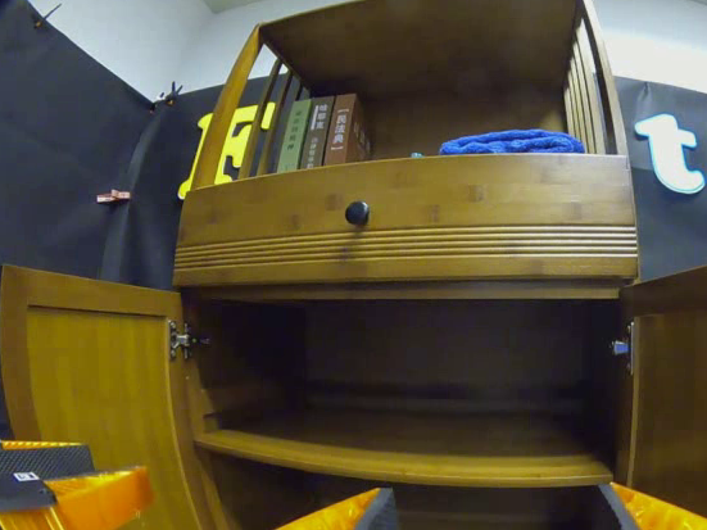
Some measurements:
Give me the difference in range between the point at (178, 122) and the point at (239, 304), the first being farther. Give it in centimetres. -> 53.7 cm behind.
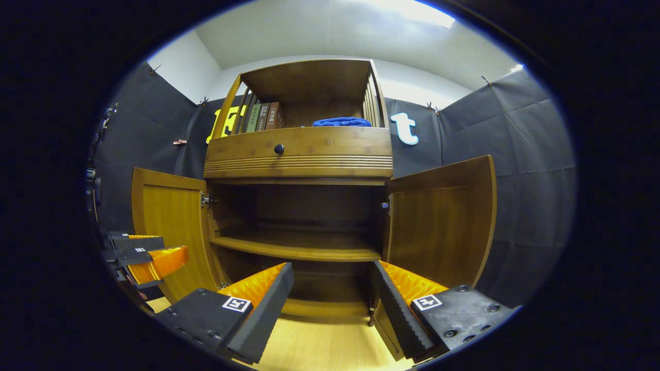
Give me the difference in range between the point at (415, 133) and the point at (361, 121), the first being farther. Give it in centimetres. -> 60.0 cm behind.
